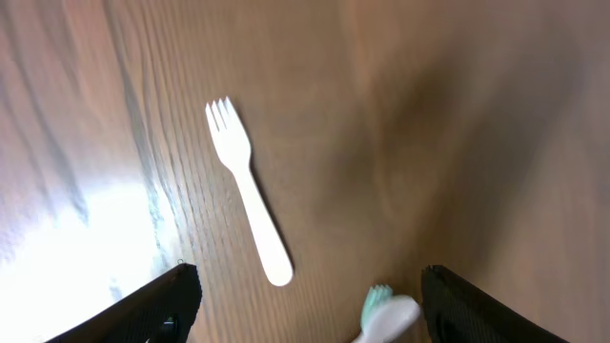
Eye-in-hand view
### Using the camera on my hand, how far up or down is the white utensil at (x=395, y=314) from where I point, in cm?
17.0 centimeters down

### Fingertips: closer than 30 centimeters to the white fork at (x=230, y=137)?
Yes

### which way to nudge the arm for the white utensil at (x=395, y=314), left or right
Right

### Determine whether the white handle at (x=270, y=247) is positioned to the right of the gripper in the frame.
No

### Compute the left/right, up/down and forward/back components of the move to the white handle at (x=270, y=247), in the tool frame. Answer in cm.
3.2 centimeters left, then 10.4 centimeters down, then 14.1 centimeters forward

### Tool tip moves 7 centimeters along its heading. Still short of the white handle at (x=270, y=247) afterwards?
Yes

